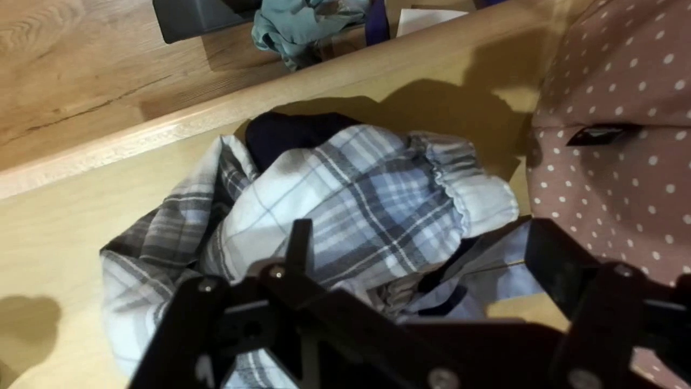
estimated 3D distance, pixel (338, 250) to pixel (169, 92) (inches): 28.2
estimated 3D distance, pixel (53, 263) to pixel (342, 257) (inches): 12.1
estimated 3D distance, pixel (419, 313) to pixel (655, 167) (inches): 6.7
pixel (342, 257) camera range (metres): 0.213
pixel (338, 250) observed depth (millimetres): 214
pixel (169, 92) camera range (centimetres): 79.2
